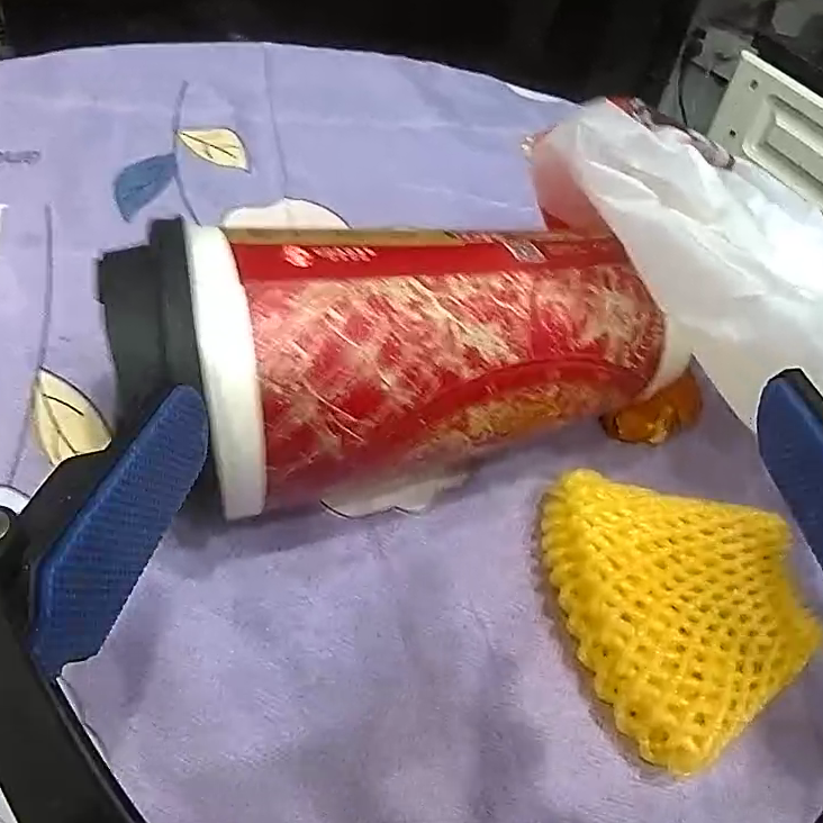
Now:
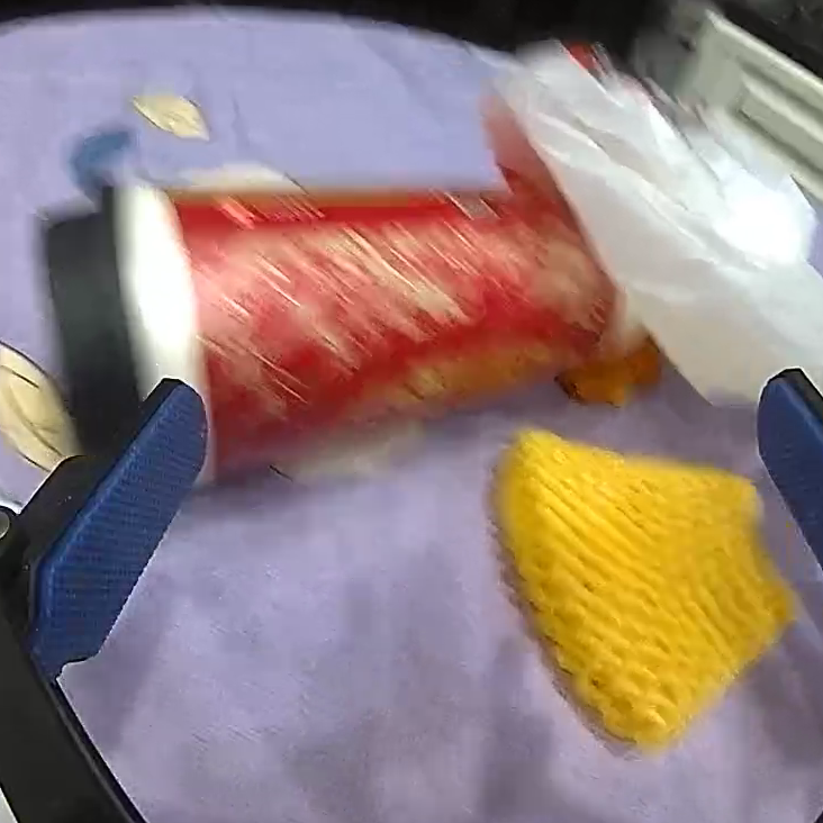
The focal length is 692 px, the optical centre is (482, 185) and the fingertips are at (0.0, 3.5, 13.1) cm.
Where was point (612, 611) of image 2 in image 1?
[648, 642]
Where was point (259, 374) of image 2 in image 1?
[314, 413]
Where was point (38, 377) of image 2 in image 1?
[84, 405]
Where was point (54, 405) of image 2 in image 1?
[98, 432]
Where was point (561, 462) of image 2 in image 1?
[602, 499]
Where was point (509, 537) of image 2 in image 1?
[550, 571]
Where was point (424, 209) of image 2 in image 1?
[475, 251]
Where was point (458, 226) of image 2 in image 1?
[508, 269]
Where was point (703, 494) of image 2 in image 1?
[737, 528]
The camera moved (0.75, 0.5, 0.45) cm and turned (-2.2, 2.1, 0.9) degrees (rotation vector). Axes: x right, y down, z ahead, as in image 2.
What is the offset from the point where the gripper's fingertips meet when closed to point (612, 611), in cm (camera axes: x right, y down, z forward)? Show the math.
In image 1: (648, 642)
Lens distortion: too large to triangulate
Estimated depth ≈ 16.4 cm
Right of the camera ≈ 3.6 cm
Down from the camera ≈ 11.9 cm
Offset = (right, down, depth) - fingertips = (3.6, 11.9, 16.4) - (0.0, 3.5, 13.1) = (3.6, 8.4, 3.3) cm
Would the fingertips close on that exact spot? no
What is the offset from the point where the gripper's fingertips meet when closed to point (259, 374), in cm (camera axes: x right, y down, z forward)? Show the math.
In image 1: (314, 413)
Lens distortion: too large to triangulate
Estimated depth ≈ 15.5 cm
Right of the camera ≈ -5.3 cm
Down from the camera ≈ 4.5 cm
Offset = (right, down, depth) - fingertips = (-5.3, 4.5, 15.5) - (0.0, 3.5, 13.1) = (-5.3, 1.0, 2.4) cm
Would the fingertips close on that exact spot? no
